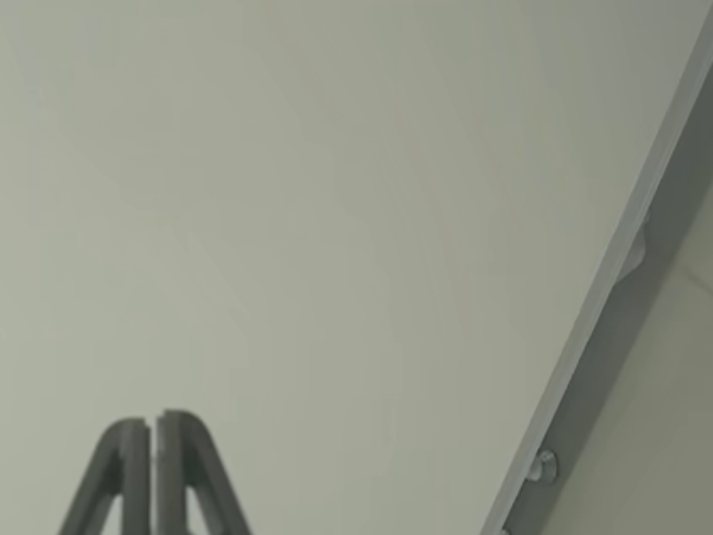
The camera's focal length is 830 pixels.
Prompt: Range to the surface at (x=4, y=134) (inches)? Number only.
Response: 23.9

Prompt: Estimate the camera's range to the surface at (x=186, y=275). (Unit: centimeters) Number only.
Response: 69.6

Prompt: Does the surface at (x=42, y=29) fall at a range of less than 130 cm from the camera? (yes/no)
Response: Yes

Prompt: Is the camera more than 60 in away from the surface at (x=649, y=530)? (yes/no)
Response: No

